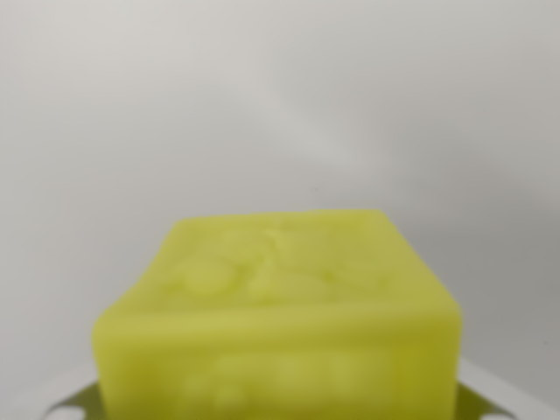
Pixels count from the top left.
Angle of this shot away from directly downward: 16 deg
